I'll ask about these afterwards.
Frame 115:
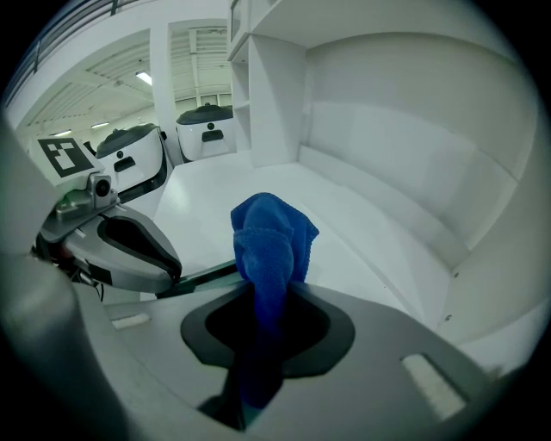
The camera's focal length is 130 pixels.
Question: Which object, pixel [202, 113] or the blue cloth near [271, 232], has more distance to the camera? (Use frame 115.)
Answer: pixel [202, 113]

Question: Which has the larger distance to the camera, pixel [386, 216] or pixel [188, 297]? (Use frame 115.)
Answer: pixel [386, 216]

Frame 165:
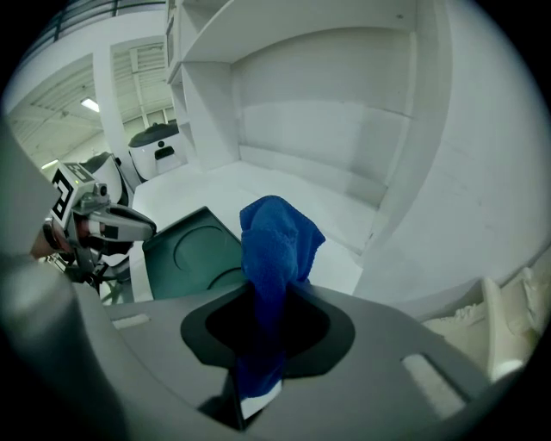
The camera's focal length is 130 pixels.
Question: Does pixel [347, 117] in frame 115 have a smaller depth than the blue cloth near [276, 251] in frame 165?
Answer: no

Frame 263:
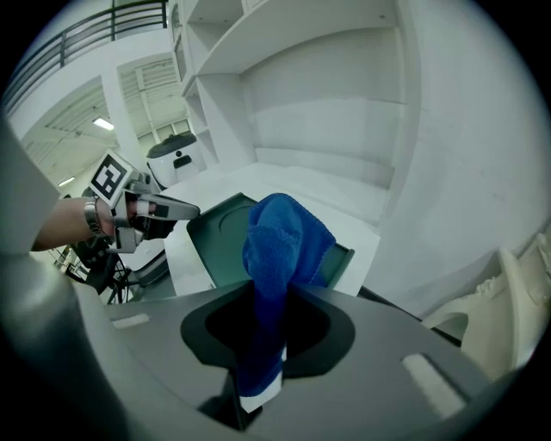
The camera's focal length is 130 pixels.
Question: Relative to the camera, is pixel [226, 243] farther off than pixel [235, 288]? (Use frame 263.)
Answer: yes

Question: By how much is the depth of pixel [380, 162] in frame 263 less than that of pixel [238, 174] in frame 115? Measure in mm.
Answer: 147mm

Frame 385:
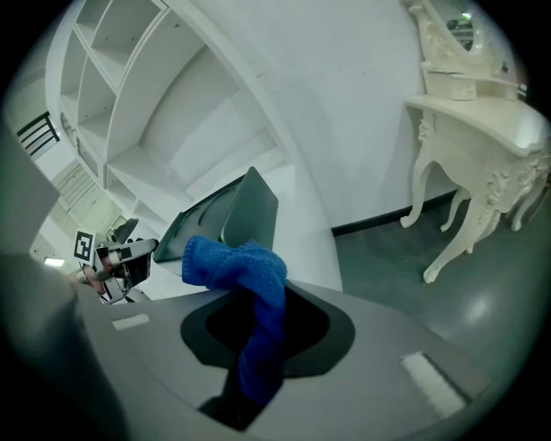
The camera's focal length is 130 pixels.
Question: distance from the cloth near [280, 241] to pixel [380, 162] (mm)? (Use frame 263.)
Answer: about 455mm

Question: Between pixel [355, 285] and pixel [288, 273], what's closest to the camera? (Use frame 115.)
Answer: pixel [288, 273]

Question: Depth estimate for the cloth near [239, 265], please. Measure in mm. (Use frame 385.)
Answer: about 87mm

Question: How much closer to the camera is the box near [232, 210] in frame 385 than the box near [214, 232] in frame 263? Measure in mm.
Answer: 75mm

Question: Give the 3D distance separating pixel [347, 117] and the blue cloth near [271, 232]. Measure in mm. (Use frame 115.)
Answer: about 479mm

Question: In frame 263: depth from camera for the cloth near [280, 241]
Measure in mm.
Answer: about 93mm

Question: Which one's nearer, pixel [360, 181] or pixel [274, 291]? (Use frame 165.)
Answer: pixel [274, 291]

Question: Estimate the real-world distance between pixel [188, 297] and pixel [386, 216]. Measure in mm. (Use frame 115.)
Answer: about 423mm

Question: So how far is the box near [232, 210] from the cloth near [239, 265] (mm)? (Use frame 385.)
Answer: about 66mm

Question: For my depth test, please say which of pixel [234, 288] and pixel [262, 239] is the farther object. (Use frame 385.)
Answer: pixel [262, 239]

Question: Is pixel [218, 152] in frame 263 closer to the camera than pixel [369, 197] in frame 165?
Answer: no

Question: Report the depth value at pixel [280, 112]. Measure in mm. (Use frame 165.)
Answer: about 417mm

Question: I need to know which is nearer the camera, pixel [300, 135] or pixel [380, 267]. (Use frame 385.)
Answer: pixel [300, 135]

